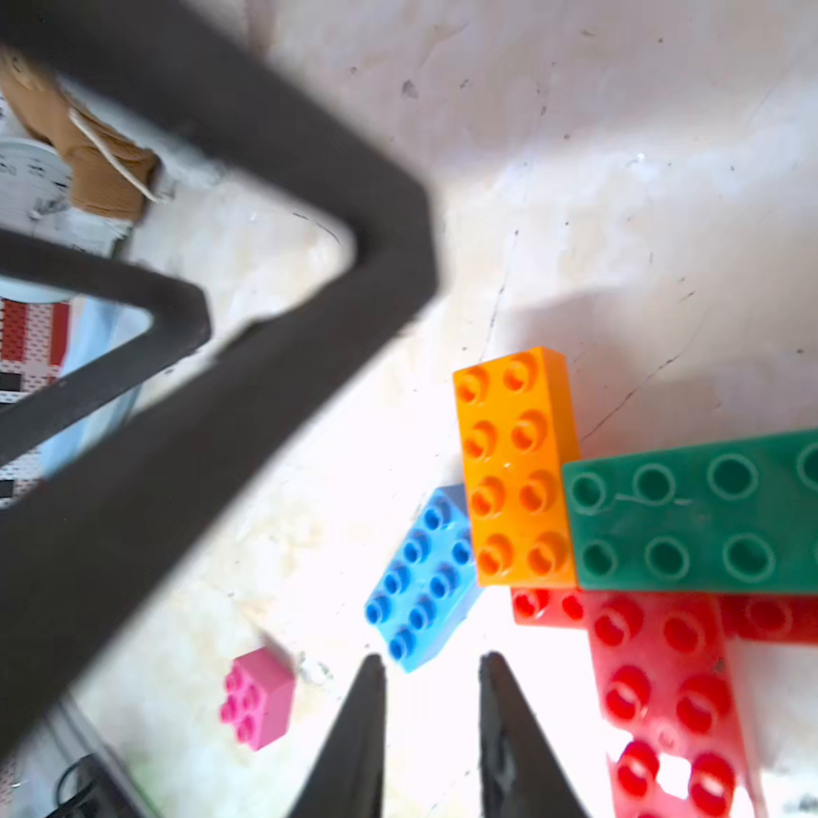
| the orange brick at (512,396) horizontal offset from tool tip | 2.6 cm right. |
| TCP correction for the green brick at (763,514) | 7.2 cm right and 2.5 cm up. |
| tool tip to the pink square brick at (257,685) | 18.5 cm. |
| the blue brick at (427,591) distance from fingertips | 7.9 cm. |
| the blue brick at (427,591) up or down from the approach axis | Down. |
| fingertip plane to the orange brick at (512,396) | 6.5 cm. |
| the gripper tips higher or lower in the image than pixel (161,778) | Higher. |
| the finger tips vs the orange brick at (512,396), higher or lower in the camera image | Lower. |
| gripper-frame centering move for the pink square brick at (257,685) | 8.4 cm left and 13.3 cm down. |
